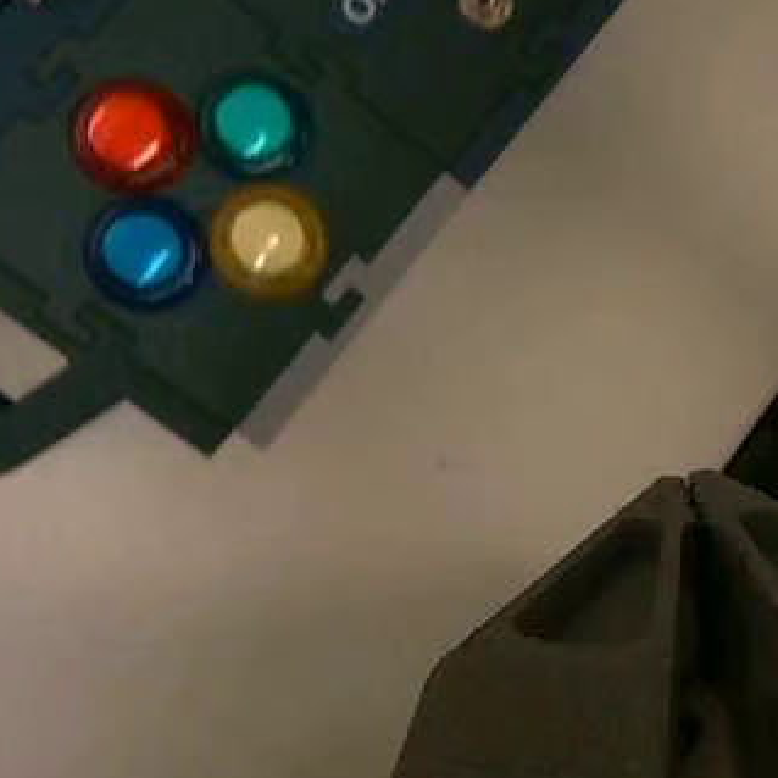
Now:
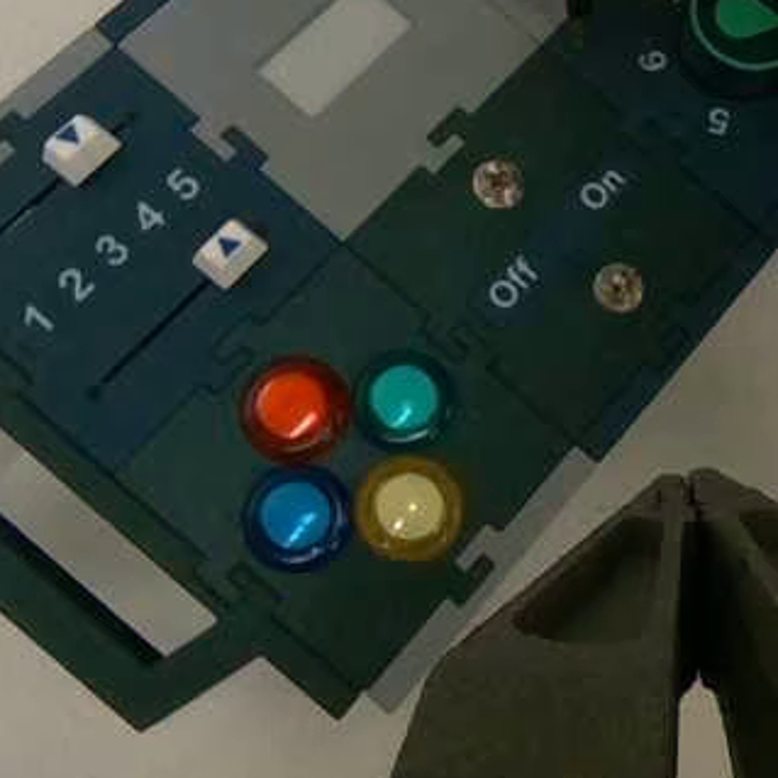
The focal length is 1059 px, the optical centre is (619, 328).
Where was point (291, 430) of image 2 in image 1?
[131, 159]
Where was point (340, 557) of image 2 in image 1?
[197, 293]
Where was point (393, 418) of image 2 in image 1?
[246, 145]
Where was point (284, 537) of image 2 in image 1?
[133, 275]
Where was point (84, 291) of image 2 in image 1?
out of view
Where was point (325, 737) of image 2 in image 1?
[197, 471]
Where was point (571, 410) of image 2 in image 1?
[439, 136]
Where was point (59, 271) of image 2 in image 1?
out of view
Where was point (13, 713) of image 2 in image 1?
out of view
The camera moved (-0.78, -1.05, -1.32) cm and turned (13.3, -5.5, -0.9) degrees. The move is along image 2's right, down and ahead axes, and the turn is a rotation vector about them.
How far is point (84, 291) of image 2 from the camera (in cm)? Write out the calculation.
Same point in image 1: out of view, so can't triangulate
Depth ≈ 32.2 cm
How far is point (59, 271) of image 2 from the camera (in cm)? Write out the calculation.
Same point in image 1: out of view, so can't triangulate
Depth ≈ 32.2 cm
